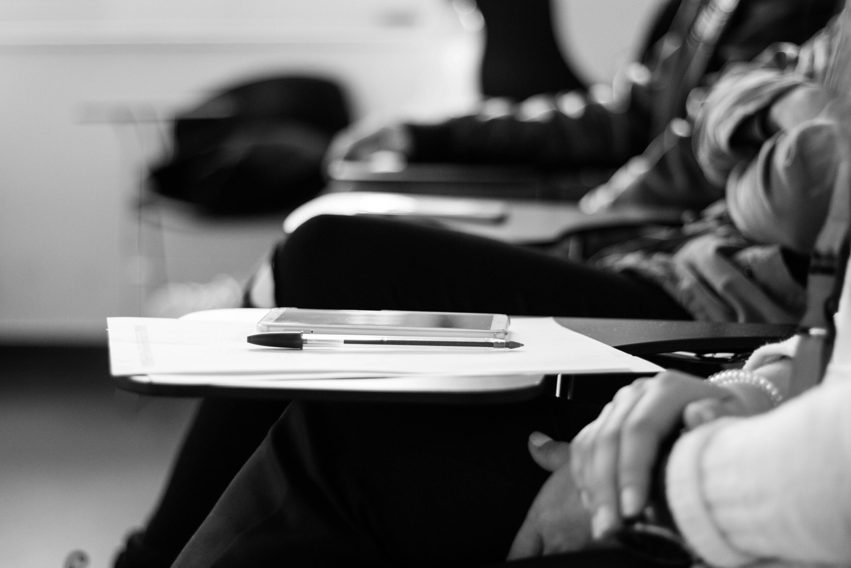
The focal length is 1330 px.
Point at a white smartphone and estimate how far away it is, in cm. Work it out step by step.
Location: (386, 323)
Opposite edges: (259, 321), (507, 326)
Size in pixels = √((507 − 259)² + (326 − 321)²) = 248 px
Physical size ≈ 14.4 cm
Depth = focal length × physical size ÷ size in pixels = 1330 × 14.4 ÷ 248 = 77.2 cm
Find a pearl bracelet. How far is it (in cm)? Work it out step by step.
Location: (747, 381)
Opposite edges: (716, 373), (782, 395)
Size in pixels = √((782 − 716)² + (395 − 373)²) = 70 px
Physical size ≈ 3.8 cm
Depth = focal length × physical size ÷ size in pixels = 1330 × 3.8 ÷ 70 = 72.2 cm
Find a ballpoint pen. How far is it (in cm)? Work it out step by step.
Location: (371, 339)
Opposite edges: (248, 339), (522, 344)
Size in pixels = √((522 − 248)² + (344 − 339)²) = 274 px
Physical size ≈ 15.3 cm
Depth = focal length × physical size ÷ size in pixels = 1330 × 15.3 ÷ 274 = 74.3 cm
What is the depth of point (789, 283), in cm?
100.1
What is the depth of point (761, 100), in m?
1.04
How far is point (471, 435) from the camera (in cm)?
74.2
